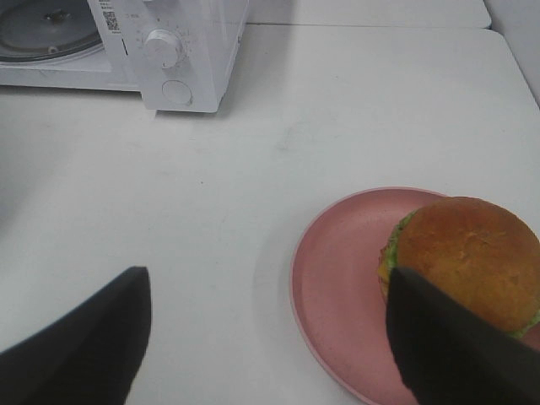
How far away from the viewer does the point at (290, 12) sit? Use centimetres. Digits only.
71.3
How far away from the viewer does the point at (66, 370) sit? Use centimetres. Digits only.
7.0
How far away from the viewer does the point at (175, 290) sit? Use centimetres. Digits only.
37.9
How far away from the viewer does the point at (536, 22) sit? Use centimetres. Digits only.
56.0
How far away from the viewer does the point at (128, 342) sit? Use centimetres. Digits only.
10.1
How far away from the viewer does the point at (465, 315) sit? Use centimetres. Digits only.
9.2
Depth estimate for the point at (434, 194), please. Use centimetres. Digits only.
39.9
